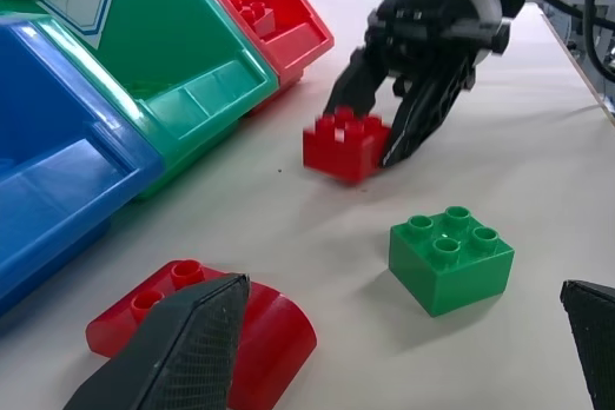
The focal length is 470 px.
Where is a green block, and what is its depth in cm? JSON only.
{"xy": [451, 262], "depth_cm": 15.2}
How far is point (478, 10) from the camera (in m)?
0.23
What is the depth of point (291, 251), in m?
0.19
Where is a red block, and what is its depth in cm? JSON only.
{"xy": [344, 145], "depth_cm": 22.1}
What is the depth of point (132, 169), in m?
0.17
